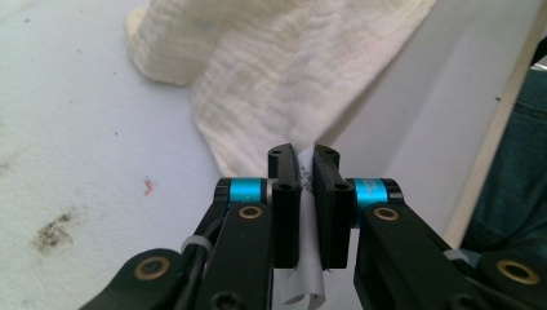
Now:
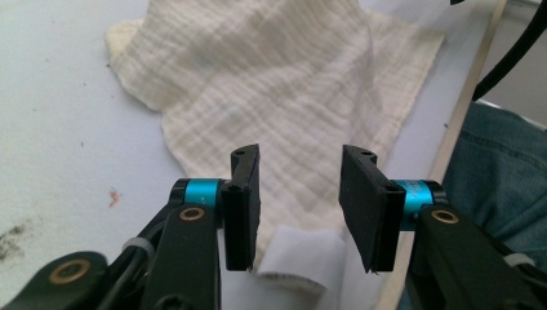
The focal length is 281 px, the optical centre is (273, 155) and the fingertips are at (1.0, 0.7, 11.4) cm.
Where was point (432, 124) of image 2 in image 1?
[481, 97]
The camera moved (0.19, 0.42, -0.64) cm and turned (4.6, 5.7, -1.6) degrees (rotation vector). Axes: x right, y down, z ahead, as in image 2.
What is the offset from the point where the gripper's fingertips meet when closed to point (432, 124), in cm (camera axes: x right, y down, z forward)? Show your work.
Match in image 1: (481, 97)
Lens distortion: small
Without the rotation = (481, 97) rotated by (-4.6, -5.7, 1.6) degrees = (440, 128)
Disparity in x = 440 − 432 = 8 px, too small to triangulate
Depth ≈ 20.3 cm
Right of the camera = (x − centre x) × depth ÷ focal length = (432 − 273) × 20.3 ÷ 281 = 11.5 cm
Down from the camera = (y − centre y) × depth ÷ focal length = (124 − 155) × 20.3 ÷ 281 = -2.2 cm
Offset = (right, down, depth) − fingertips = (11.5, -2.2, 20.3) − (1.0, 0.7, 11.4) = (10.5, -2.9, 8.9) cm
Would closing now pinch that exact spot? no
